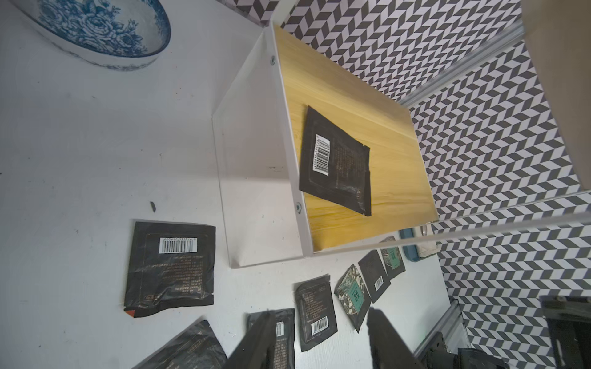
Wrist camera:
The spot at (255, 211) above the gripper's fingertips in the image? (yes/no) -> yes
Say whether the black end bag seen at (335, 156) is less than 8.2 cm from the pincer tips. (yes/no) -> no
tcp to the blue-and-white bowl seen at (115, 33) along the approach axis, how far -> 26 cm
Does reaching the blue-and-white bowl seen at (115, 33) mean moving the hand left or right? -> left
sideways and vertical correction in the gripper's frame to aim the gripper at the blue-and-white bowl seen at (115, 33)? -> 25 cm left, 14 cm up
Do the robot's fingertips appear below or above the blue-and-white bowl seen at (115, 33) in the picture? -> below
